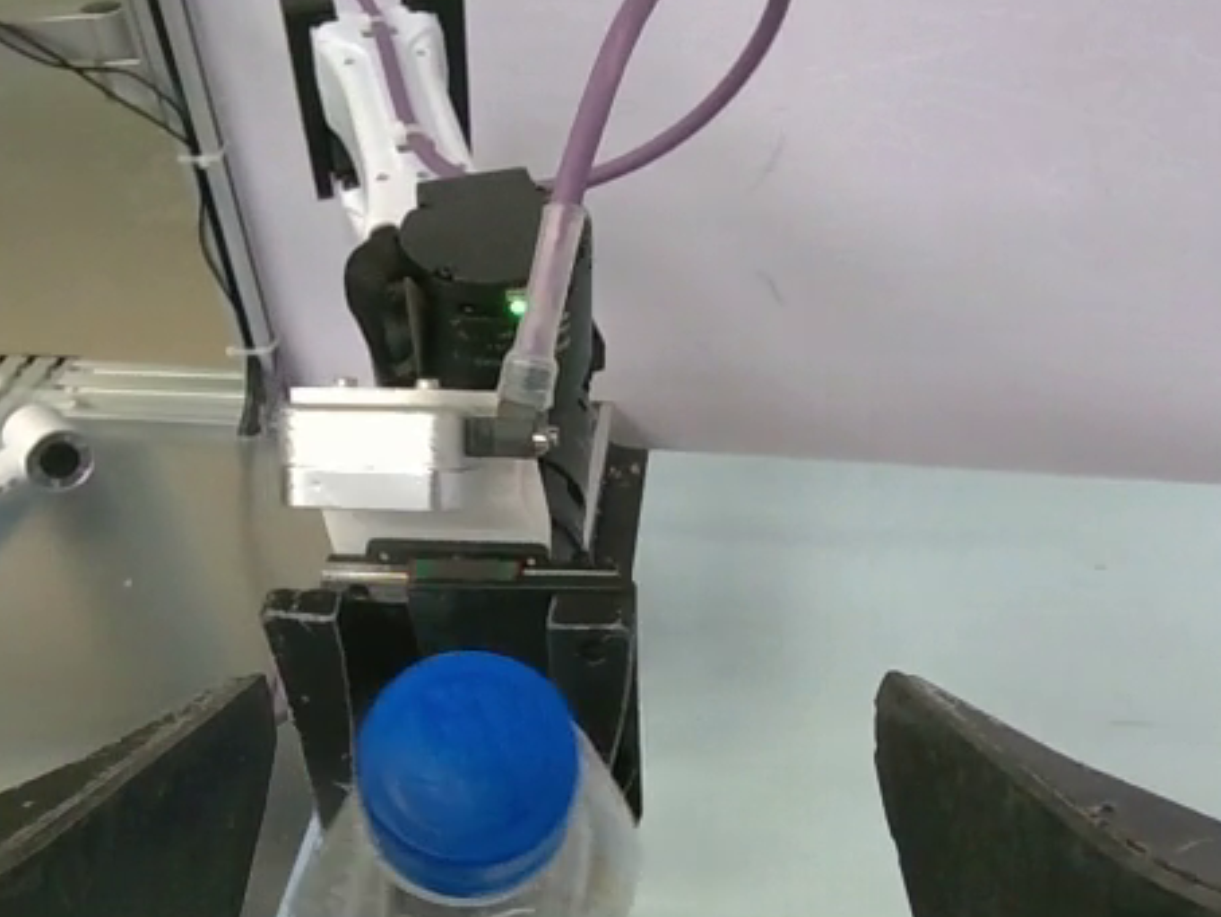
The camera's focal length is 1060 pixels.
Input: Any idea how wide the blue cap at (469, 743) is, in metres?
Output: I'd put it at 0.03 m.
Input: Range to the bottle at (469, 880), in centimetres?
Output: That's 15 cm.
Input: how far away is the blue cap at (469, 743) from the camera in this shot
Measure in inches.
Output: Somewhere near 6 in.
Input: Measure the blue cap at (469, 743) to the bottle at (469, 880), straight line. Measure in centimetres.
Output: About 2 cm.
